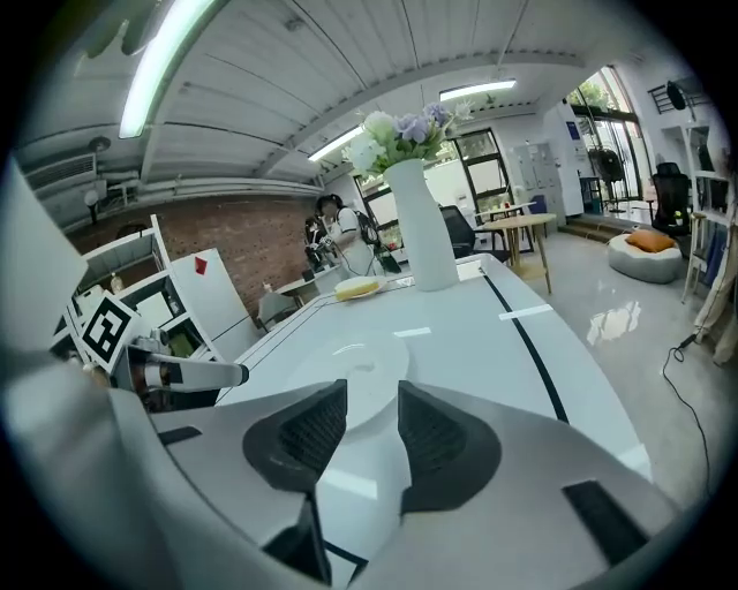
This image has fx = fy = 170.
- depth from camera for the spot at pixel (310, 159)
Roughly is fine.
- 2.3 metres.
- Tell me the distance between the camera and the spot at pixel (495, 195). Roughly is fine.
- 3.1 metres.
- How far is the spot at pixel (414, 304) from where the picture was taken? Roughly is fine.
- 0.3 metres.
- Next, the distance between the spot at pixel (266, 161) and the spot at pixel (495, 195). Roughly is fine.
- 4.6 metres.
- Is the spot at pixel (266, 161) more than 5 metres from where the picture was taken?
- No.
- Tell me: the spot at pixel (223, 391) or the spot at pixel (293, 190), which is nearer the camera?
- The spot at pixel (223, 391).
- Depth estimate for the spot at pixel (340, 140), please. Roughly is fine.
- 2.1 metres.
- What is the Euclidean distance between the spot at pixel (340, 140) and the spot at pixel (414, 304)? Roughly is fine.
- 3.0 metres.
